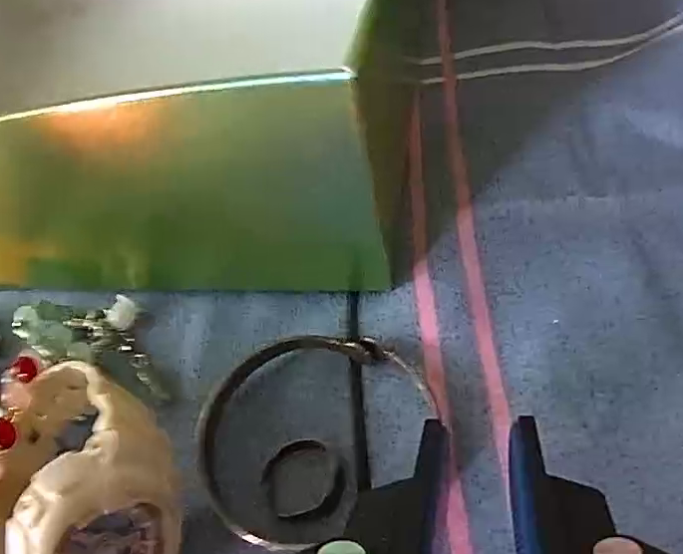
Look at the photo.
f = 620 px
the surface at 412,169 depth estimate (millimeters): 196
depth at the surface at 673,410 (millimeters): 135
the surface at 412,169 ↔ the surface at 593,546 distance (millimeters): 141
the surface at 34,81 camera depth (millimeters): 283
